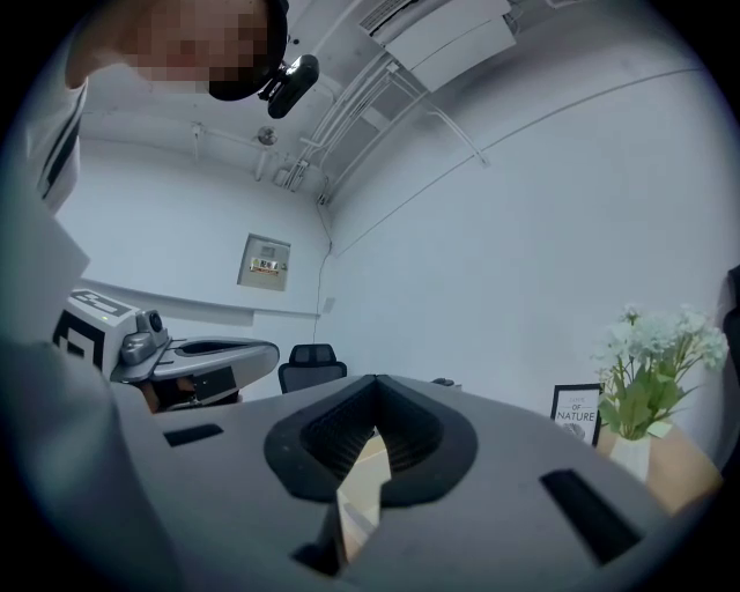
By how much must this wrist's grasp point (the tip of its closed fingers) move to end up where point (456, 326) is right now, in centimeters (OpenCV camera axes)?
(40.8, 10.9, 67.6)

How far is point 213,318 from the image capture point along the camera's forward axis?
46.67 inches

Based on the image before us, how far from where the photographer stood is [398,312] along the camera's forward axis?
42.61 inches

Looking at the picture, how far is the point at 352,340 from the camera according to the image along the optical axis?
4.633 feet

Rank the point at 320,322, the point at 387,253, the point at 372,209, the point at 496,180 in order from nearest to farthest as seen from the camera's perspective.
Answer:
the point at 496,180 → the point at 387,253 → the point at 372,209 → the point at 320,322

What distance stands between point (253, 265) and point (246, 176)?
3.568ft

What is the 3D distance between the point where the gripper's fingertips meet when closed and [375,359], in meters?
1.150

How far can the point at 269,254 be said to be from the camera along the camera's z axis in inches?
61.09

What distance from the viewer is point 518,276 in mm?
592

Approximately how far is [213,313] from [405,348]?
1.575m

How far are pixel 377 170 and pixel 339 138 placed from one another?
1.713ft

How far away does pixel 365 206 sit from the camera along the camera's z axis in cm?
150.3

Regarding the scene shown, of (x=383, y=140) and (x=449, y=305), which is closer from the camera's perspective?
(x=449, y=305)

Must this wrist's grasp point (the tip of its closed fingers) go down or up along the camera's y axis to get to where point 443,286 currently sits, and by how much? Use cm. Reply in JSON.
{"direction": "up", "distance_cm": 8.7}

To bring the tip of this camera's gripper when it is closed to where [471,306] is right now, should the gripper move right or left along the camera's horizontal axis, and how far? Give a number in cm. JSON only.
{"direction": "right", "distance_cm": 46.0}

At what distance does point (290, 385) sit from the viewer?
1.110m

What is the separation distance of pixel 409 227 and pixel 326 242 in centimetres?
120.7

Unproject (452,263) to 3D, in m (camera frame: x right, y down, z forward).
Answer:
(0.411, -0.152, 0.841)

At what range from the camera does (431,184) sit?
0.990m

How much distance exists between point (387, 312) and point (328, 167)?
5.666ft

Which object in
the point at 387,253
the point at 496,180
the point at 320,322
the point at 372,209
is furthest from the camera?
the point at 320,322

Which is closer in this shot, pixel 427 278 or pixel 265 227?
pixel 427 278

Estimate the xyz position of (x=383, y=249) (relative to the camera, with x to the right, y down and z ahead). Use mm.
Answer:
(82, -323, 1269)

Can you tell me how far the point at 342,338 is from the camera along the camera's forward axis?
1.523 metres

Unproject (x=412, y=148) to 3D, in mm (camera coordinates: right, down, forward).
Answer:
(319, -1152, 1146)

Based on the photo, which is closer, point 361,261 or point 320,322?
point 361,261

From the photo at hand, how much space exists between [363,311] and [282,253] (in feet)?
3.418
